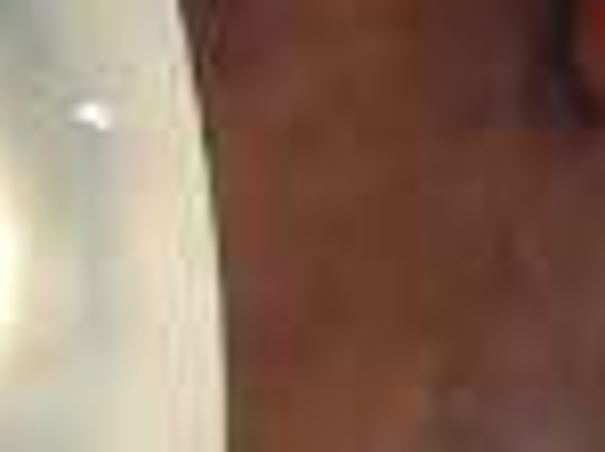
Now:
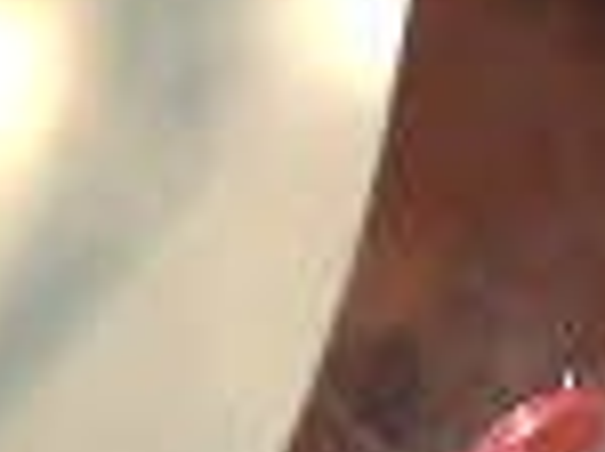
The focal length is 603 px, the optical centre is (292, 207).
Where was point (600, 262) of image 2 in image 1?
[591, 358]
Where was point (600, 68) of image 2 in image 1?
[552, 174]
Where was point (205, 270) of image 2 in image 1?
out of view
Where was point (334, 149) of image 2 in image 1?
out of view
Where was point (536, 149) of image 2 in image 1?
[503, 264]
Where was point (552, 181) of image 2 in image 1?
[526, 291]
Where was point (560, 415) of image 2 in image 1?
out of view
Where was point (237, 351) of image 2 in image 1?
out of view
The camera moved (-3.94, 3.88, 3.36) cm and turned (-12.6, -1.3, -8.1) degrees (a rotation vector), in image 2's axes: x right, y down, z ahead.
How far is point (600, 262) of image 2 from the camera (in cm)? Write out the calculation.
In image 1: (591, 358)
Lens distortion: too large to triangulate
Depth by eye ≈ 174.9 cm
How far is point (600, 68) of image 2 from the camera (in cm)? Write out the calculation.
In image 1: (552, 174)
Lens distortion: too large to triangulate
Depth by eye ≈ 138.4 cm
